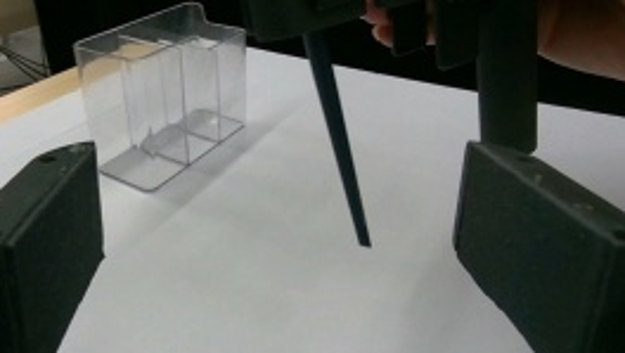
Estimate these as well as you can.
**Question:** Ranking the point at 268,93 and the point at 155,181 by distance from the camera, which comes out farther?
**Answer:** point at 268,93

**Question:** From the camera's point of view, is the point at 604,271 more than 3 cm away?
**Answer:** yes

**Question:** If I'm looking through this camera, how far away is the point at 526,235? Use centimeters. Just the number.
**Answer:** 9.1

